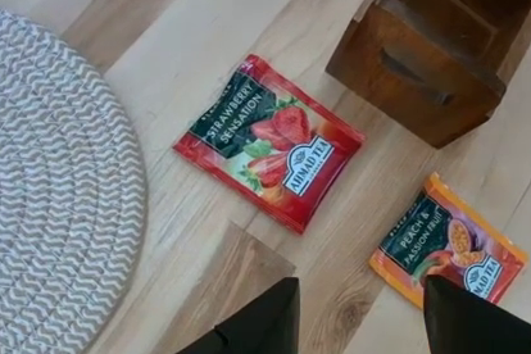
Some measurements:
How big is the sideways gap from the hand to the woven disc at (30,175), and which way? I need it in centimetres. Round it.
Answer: left by 14 cm
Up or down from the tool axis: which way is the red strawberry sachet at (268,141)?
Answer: up
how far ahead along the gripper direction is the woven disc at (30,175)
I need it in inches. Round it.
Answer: 3 in
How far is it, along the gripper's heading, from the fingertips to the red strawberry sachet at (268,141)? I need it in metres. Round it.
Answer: 0.12 m
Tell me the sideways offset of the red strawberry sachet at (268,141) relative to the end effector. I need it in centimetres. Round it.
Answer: left by 4 cm
